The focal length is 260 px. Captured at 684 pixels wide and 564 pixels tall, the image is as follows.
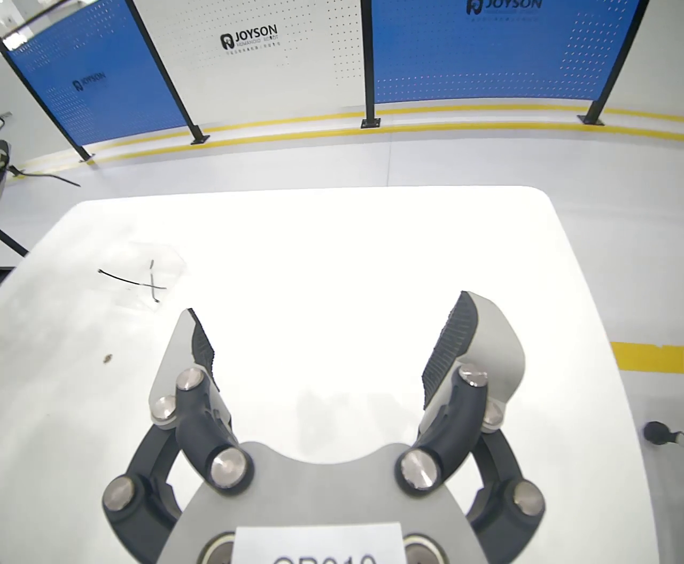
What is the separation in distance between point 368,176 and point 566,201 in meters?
1.042

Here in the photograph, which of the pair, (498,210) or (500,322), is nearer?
(500,322)

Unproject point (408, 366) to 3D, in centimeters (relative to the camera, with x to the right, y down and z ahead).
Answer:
(7.7, 8.4, 25.7)

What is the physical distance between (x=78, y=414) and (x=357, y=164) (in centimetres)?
163.8

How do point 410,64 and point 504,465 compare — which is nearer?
point 504,465

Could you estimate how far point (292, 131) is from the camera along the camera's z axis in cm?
193.6

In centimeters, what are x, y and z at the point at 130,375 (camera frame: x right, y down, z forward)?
(-23.5, 10.9, 30.5)

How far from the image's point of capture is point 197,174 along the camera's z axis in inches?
69.17

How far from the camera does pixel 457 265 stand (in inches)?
12.54

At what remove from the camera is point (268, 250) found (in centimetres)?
39.1

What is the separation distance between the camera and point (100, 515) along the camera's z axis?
22.0cm

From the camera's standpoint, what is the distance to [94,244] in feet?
1.567

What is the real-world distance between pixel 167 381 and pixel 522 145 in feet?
7.000

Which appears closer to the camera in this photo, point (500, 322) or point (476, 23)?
point (500, 322)

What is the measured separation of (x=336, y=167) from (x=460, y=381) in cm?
168.6

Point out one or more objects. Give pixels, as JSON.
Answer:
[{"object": "ties", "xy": [152, 286]}]

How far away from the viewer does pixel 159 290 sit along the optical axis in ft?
1.250

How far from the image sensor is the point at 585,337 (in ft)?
0.794
